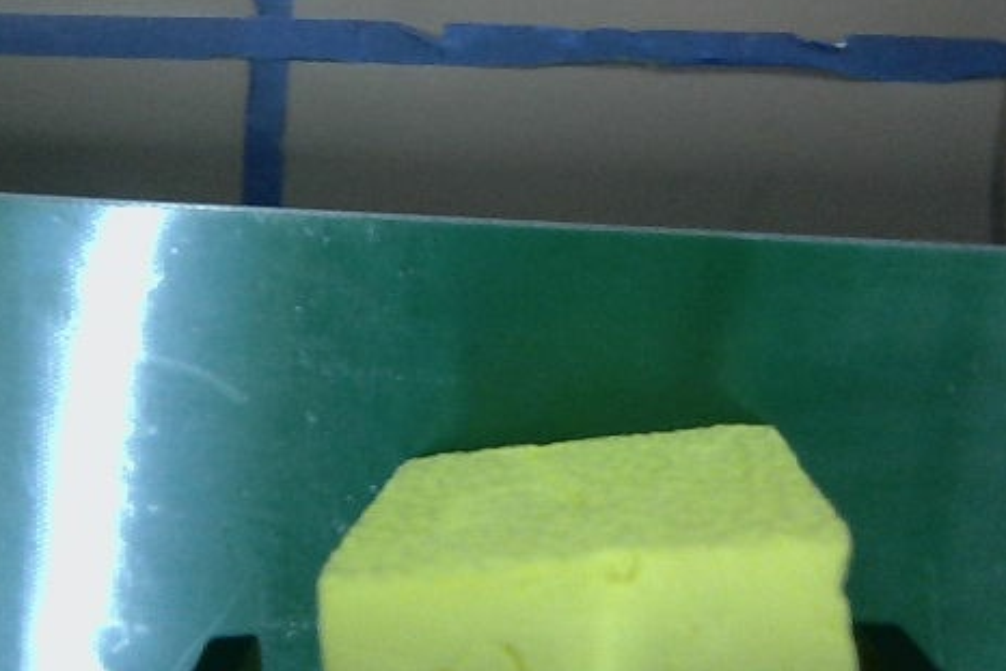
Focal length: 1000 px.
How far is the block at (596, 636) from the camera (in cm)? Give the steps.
Actual span ≈ 6.7 cm
Edge pixels: (323, 663), (850, 612)
Span in the image = √((850 - 323)² + (663 - 612)²) = 529 px
Depth = focal length · actual span / span in the image = 1000 · 6.7 / 529 = 12.7 cm
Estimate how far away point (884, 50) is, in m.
0.219
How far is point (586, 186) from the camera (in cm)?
22.9
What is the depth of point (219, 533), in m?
0.172
